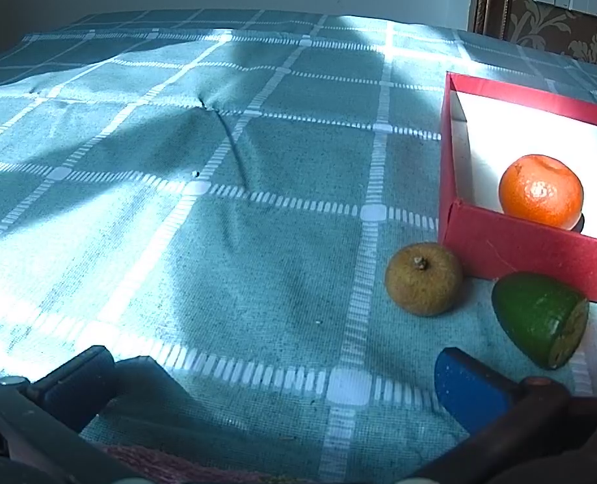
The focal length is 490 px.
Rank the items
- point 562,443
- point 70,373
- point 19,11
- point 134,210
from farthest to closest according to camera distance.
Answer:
point 19,11, point 134,210, point 70,373, point 562,443

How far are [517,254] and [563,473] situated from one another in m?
0.136

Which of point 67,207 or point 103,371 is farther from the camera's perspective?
point 67,207

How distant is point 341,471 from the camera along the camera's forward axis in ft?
0.420

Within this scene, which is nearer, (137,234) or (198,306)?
(198,306)

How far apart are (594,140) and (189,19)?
0.513 m

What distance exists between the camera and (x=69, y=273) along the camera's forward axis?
18.8cm

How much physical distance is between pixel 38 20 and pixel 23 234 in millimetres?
808

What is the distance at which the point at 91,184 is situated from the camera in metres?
0.246

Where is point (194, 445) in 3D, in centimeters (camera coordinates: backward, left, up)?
(-13.2, 3.0, -6.0)

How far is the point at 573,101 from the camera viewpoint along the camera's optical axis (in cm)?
30.5

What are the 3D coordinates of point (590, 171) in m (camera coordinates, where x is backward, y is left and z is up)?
(-0.283, -0.198, 0.047)

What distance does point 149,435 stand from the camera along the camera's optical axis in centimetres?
13.3

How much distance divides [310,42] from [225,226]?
0.345 metres

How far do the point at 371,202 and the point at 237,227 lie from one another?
0.069 m

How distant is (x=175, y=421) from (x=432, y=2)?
873 millimetres

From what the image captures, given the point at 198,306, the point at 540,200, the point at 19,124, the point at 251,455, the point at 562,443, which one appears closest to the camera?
the point at 562,443

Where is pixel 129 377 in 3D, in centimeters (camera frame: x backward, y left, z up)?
(-14.9, 5.5, -4.5)

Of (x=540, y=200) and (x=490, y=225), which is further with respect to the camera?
(x=540, y=200)

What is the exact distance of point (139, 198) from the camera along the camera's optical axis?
9.27 inches

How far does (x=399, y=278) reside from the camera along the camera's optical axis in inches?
6.67

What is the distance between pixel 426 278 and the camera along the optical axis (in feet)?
0.543

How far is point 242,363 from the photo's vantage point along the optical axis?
0.521 feet
